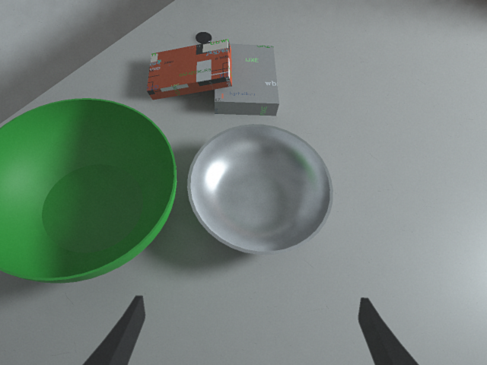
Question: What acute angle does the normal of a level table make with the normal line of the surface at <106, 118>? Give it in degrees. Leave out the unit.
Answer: 72

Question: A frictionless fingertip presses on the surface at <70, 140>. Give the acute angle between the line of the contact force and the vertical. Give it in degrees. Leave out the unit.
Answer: 51

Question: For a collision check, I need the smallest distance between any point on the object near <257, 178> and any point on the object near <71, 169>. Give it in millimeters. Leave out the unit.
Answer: 12

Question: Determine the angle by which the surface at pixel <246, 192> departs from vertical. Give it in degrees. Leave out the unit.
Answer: 90

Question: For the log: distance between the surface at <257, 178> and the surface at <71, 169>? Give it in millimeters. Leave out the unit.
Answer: 190

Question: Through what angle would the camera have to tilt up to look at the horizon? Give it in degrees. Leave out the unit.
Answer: 62

